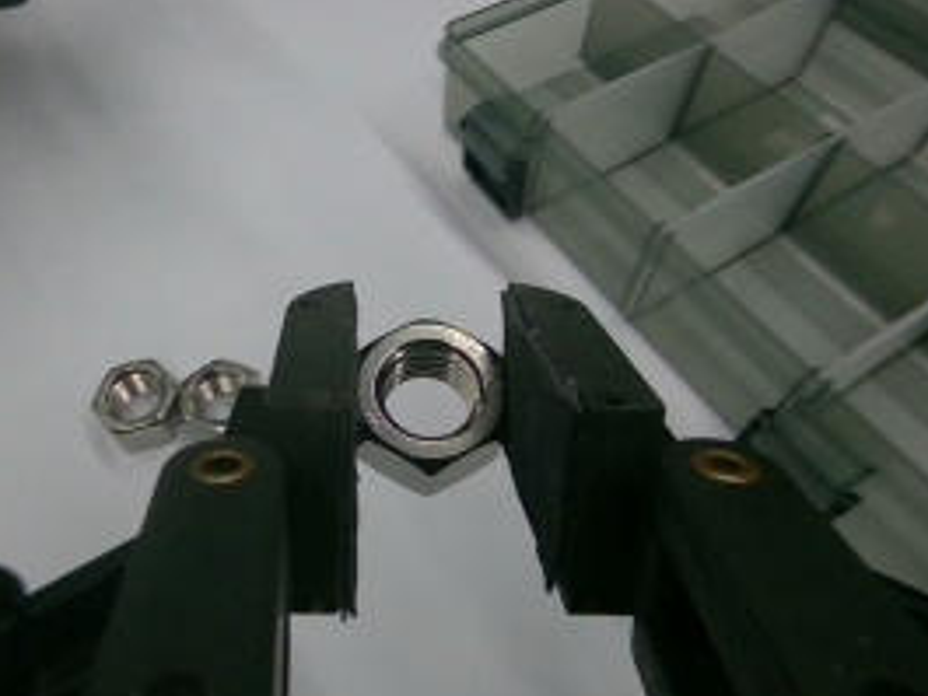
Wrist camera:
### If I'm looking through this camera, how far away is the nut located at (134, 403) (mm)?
It's roughly 204mm from the lens.

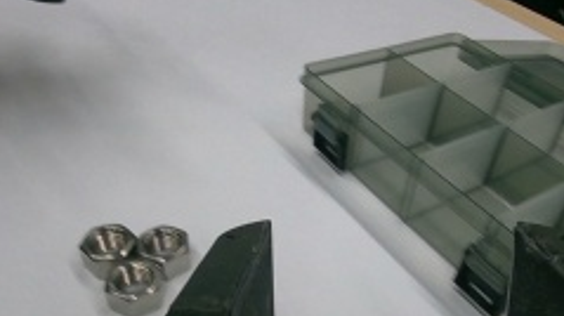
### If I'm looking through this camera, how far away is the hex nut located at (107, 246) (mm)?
It's roughly 220mm from the lens.

